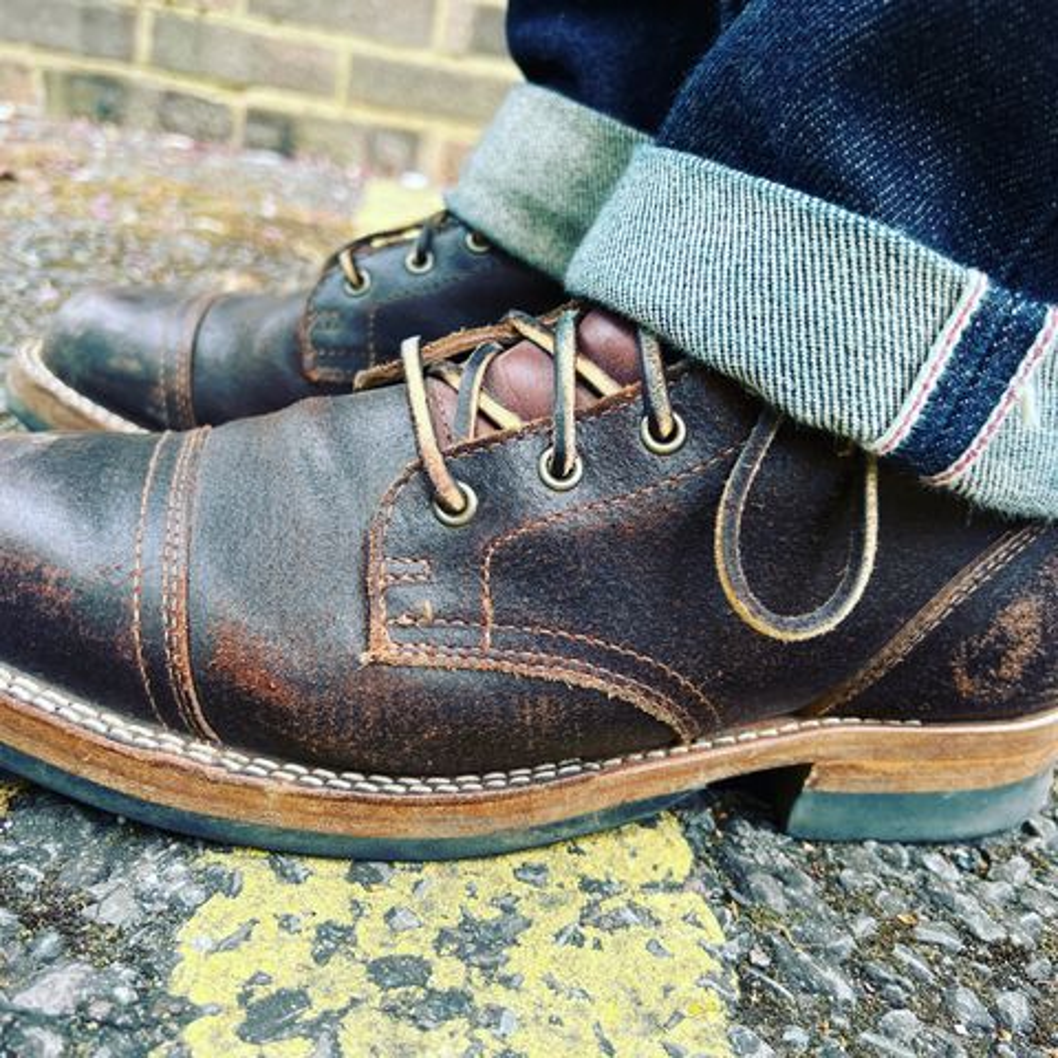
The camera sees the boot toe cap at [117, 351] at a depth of 62.8 cm.
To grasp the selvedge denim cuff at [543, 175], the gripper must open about 5.8 cm.
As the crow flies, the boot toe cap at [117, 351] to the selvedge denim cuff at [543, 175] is 16.5 cm.
